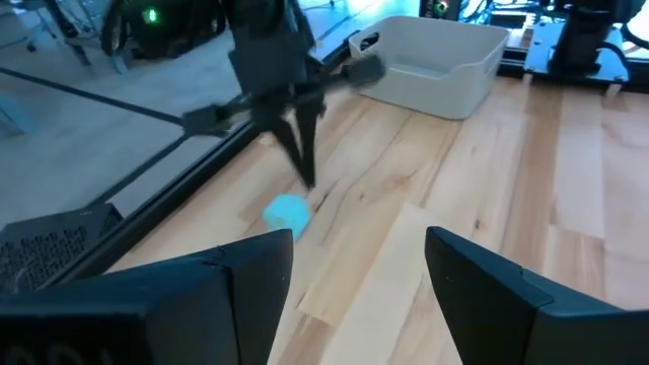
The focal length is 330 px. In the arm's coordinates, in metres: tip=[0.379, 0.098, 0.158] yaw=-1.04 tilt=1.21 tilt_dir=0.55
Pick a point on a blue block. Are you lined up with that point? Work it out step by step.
Blue block: at (287, 213)
Spot straight below the gripper: below the image
Offset right in the image: about -0.062 m
Offset up in the image: about 0.164 m
Image right, in the arm's axes = (cos(yaw), sin(yaw)) = (cos(-1.04), sin(-1.04)) = (0.506, -0.862)
Image up, in the arm's axes = (-sin(yaw), cos(yaw)) = (0.862, 0.506)
Move = offset right * image right + offset up * image up = -0.062 * (0.506, -0.862) + 0.164 * (0.862, 0.506) = (0.110, 0.136) m
Goal = tip + move = (0.379, 0.098) + (0.110, 0.136) = (0.489, 0.234) m
Distance to move = sqrt(0.110^2 + 0.136^2) = 0.175 m
Lined up (within 0.02 m)? 0.175 >= 0.02, so no
